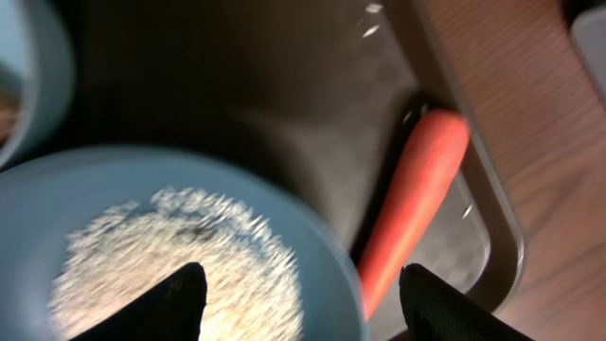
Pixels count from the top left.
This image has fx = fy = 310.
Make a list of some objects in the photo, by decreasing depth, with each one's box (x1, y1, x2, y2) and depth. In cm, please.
1. shredded white food: [49, 188, 303, 341]; 18.6 cm
2. dark gray tray: [40, 0, 523, 311]; 16.8 cm
3. gray plastic object: [0, 148, 368, 341]; 14.0 cm
4. gray plastic object: [0, 0, 74, 169]; 11.0 cm

